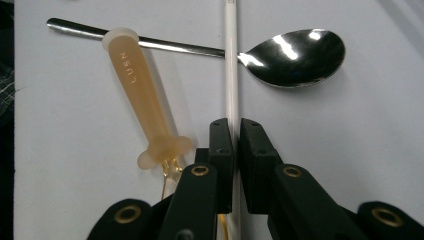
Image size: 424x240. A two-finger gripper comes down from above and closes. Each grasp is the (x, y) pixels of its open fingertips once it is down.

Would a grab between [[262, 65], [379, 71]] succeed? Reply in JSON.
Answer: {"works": false, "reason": "finger_hits_object"}

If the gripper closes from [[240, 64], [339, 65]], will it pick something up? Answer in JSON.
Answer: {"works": false, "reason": "slips"}

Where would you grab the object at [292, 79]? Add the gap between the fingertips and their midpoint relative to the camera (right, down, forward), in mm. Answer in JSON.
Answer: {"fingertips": [[286, 26], [293, 110]], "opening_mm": 55, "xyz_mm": [44, -31, 122]}

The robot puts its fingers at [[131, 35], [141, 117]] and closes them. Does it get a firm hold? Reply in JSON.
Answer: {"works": false, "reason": "finger_hits_object"}

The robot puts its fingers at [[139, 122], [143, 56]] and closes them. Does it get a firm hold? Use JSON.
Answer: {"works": false, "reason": "too_narrow"}

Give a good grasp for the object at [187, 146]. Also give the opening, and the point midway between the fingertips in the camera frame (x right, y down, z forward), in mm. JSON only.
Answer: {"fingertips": [[110, 102], [173, 71]], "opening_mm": 39, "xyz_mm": [-39, -19, 123]}

